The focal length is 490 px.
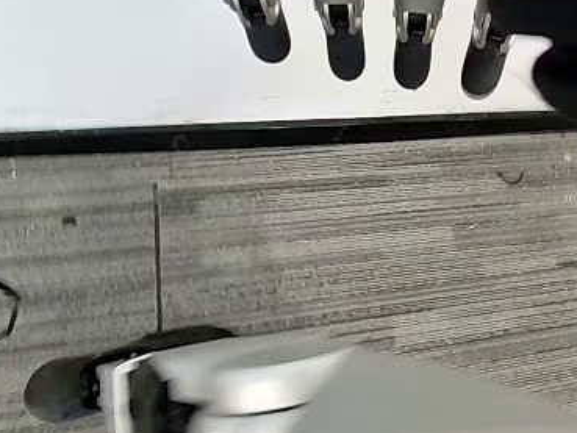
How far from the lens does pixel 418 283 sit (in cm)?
61.1

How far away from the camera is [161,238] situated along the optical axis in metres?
0.601

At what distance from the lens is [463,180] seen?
648mm

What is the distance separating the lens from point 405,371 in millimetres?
183

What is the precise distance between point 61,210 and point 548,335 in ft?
1.992

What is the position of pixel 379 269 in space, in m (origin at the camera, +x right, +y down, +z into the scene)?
(0.114, 0.067, 0.612)

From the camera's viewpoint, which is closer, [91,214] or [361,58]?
[361,58]

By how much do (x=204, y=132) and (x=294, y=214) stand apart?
151mm

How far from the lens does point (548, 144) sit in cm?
66.9

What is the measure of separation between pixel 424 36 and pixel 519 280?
0.551 metres

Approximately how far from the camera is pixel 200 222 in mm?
608

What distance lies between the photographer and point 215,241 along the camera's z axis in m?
0.604

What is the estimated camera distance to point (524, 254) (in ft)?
2.064

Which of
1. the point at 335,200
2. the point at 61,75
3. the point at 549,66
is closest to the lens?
the point at 549,66

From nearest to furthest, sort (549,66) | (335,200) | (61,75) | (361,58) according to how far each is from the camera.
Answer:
(549,66), (361,58), (61,75), (335,200)

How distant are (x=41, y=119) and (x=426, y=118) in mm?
450

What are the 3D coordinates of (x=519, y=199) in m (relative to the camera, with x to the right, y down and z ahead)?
(0.324, -0.024, 0.647)

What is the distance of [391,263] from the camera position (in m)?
0.615

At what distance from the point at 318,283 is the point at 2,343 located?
0.325m

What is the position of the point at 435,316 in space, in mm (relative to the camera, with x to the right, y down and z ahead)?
(185, 127, 602)

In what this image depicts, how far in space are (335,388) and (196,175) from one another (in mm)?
473

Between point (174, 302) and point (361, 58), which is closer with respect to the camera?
point (361, 58)

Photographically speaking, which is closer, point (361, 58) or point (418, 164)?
point (361, 58)
